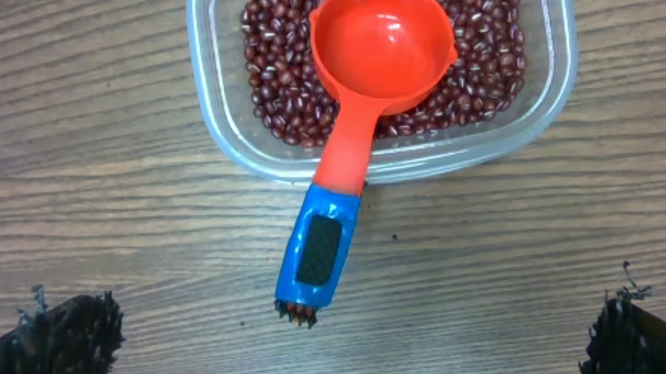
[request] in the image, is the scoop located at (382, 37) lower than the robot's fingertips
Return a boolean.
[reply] False
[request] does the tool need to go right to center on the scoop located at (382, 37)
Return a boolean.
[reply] True
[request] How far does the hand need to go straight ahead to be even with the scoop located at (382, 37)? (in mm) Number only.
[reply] 169
